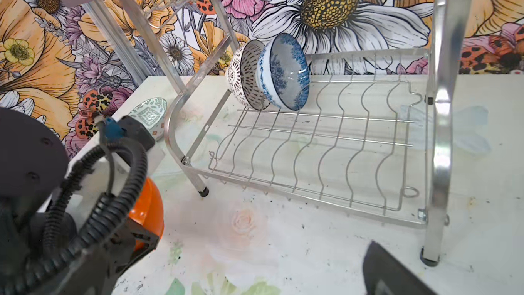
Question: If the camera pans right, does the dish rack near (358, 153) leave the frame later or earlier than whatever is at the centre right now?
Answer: later

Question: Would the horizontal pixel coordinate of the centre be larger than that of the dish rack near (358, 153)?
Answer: no

